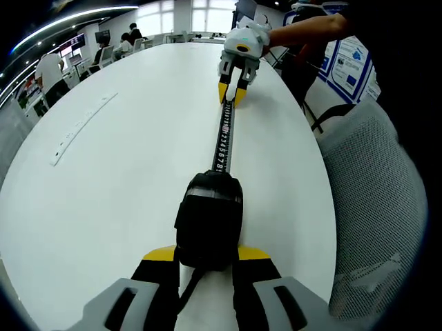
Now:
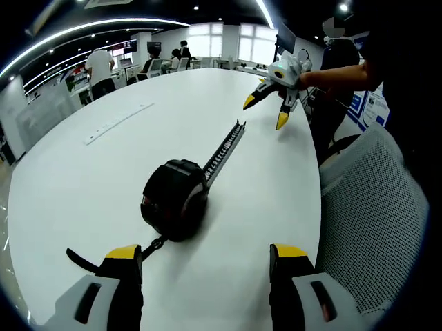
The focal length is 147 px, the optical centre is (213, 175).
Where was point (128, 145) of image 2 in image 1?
[104, 152]
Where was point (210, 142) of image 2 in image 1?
[203, 127]
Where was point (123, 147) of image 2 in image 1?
[99, 156]
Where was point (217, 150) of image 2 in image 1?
[218, 138]
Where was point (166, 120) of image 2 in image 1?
[140, 109]
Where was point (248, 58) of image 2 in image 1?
[203, 28]
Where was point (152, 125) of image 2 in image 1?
[125, 119]
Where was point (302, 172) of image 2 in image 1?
[304, 147]
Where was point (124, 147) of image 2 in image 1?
[99, 156]
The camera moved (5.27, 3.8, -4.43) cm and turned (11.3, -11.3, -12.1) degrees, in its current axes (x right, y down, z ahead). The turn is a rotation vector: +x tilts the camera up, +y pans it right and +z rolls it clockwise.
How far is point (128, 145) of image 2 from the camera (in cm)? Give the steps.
In image 1: (104, 152)
Lens distortion: too large to triangulate
Depth ≈ 29.7 cm
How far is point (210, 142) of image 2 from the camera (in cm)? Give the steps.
In image 1: (203, 127)
Lens distortion: small
Corrected for the turn = (203, 127) rotated by (-11.3, 11.3, 12.1) degrees = (239, 159)
Shift in x = 239 − 210 = 29 px
Pixels from centre = 239 − 213 = 26 px
Depth = (focal length × move right − pixels from centre × move ahead) / shift = (147 × 5.27 − 26 × (-4.43)) / 29 = (774.69 − (-115.18)) / 29 = 889.87 / 29 = 30.7 cm
